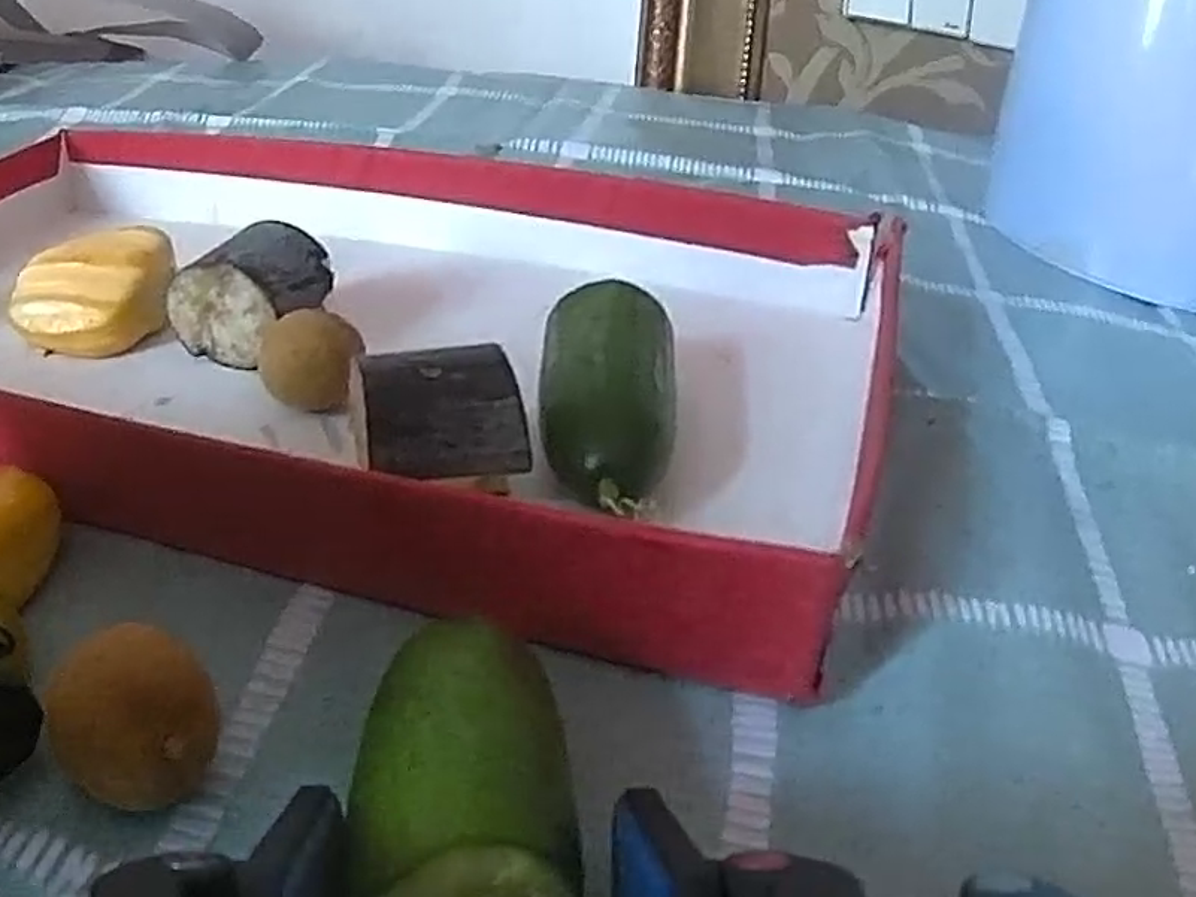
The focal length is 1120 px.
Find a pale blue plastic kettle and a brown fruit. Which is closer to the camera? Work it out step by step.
Pale blue plastic kettle: at (1154, 144), depth: about 38.1 cm
Brown fruit: at (133, 711), depth: about 17.0 cm
Depths: 17.0 < 38.1
Closer: brown fruit
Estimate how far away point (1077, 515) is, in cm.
26.4
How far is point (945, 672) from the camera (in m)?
0.213
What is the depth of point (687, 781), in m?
0.189
